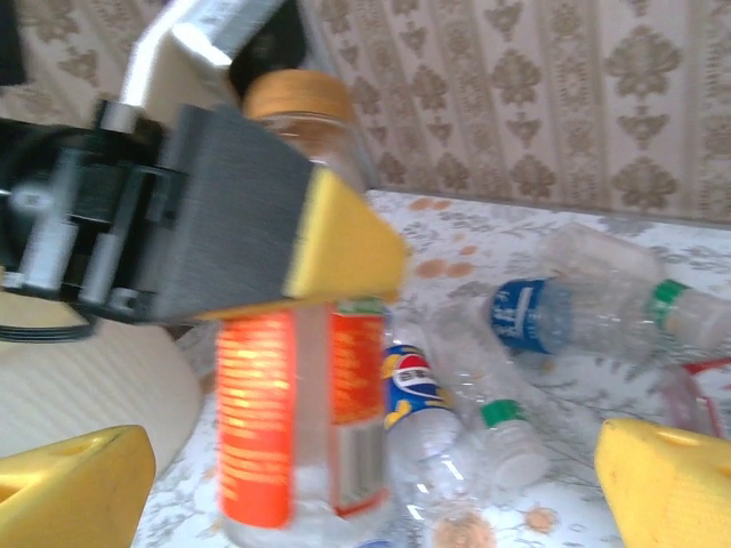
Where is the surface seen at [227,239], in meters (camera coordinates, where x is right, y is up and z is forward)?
(-0.037, 0.009, 0.117)

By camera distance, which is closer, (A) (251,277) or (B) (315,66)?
(A) (251,277)

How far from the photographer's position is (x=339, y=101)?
16.2cm

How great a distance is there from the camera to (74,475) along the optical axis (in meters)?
0.070

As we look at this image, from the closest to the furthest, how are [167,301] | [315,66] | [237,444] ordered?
1. [167,301]
2. [237,444]
3. [315,66]

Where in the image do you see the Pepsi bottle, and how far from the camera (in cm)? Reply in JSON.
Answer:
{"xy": [409, 386], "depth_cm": 35.0}

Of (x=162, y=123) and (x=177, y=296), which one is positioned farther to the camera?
(x=162, y=123)

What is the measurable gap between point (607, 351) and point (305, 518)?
0.998 feet

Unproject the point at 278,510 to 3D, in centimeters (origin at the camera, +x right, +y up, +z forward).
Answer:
(-2.7, -7.0, 13.1)

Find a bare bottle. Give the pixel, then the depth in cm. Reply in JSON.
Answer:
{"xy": [503, 440], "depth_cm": 30.2}

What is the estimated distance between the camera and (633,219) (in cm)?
50.2

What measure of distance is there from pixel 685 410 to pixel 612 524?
0.087 metres

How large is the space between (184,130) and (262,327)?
2.36 inches

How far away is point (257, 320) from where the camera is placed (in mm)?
133

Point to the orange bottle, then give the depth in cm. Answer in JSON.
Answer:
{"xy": [280, 422], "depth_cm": 13.3}

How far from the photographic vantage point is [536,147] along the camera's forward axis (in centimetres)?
58.0

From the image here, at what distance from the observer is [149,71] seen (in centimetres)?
14.7

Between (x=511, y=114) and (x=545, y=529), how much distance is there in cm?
47.6

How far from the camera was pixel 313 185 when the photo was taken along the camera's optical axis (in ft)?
0.388

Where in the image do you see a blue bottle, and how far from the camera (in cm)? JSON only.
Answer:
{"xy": [567, 314], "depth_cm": 36.3}

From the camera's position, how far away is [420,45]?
0.607m
